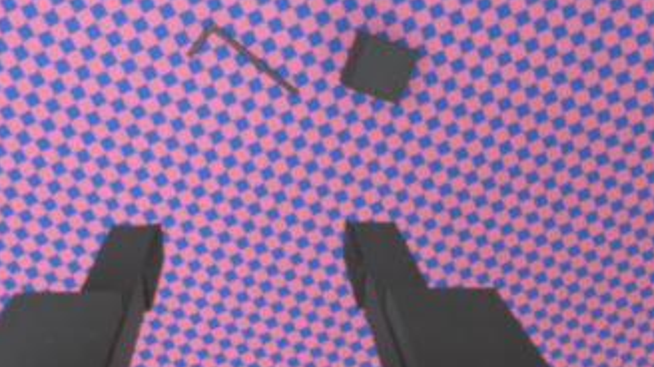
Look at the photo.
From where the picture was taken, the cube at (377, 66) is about 17 in away.
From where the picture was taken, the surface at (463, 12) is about 18 in away.
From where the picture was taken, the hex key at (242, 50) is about 18 in away.
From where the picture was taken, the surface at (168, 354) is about 20 in away.
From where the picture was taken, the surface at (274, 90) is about 18 in away.
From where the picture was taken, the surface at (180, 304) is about 20 in away.
